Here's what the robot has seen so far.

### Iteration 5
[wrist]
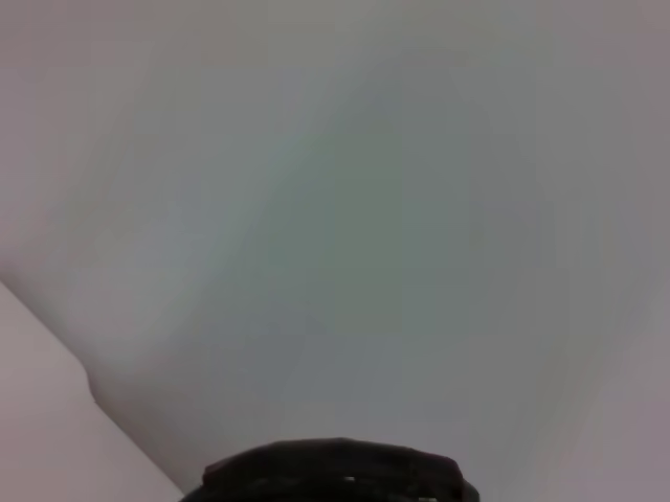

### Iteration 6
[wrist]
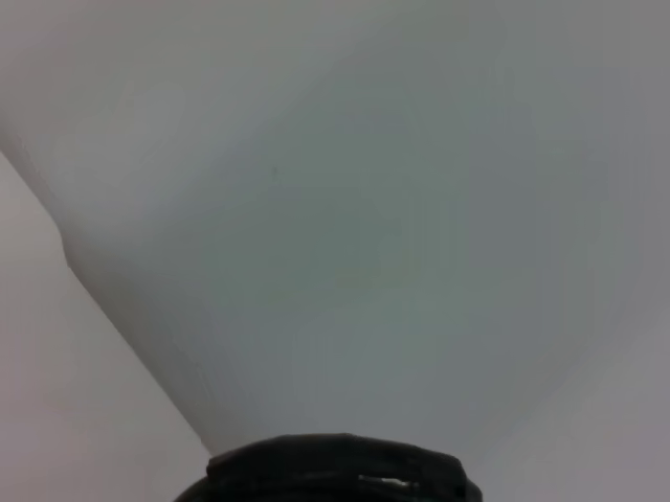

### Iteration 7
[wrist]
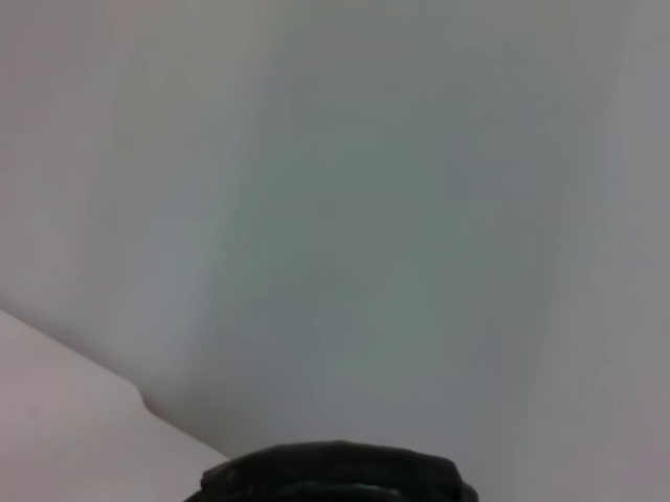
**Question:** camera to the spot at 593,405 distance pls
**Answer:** Around 37.9 centimetres.

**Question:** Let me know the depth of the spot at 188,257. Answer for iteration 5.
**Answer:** Around 52.7 centimetres.

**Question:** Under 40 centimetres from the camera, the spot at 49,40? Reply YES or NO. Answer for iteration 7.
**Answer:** NO.

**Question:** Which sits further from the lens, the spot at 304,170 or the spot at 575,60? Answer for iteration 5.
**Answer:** The spot at 304,170.

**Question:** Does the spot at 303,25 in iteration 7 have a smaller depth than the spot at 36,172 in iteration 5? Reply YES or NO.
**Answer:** YES.

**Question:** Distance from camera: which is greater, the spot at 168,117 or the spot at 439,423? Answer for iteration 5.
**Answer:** The spot at 168,117.

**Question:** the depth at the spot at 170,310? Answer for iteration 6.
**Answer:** Around 47.0 centimetres.

